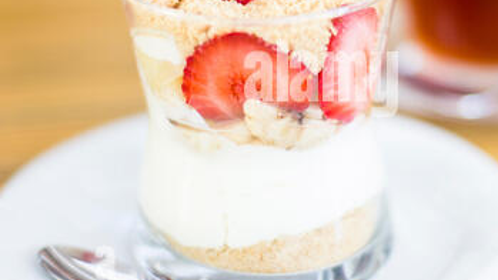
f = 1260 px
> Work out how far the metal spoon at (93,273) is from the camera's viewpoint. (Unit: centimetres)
36.1 cm
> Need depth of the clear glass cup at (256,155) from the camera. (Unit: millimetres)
348 mm
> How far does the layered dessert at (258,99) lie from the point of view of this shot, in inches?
13.2 in
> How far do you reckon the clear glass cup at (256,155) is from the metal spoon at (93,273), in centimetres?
6.0 cm
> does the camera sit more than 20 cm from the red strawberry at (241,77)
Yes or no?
yes
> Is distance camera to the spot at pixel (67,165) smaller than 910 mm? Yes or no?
yes
